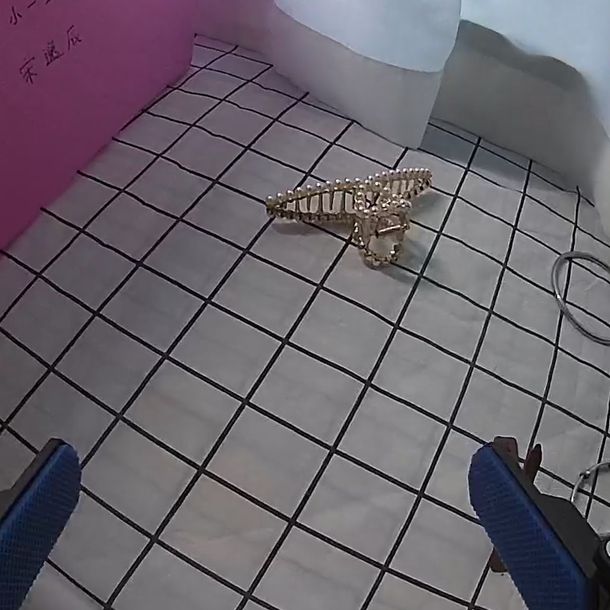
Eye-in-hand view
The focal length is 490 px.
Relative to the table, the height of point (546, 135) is 26 millimeters.
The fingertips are 94 millimeters off the table.
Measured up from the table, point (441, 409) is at 0 millimeters.
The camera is 222 millimeters above the table.
